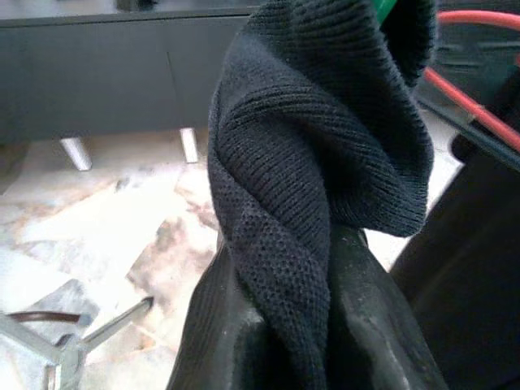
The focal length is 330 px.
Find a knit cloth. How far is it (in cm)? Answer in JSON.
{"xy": [320, 142], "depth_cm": 6.4}
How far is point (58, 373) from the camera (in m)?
0.475
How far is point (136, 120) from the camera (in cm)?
95.2
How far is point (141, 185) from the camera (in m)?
1.112
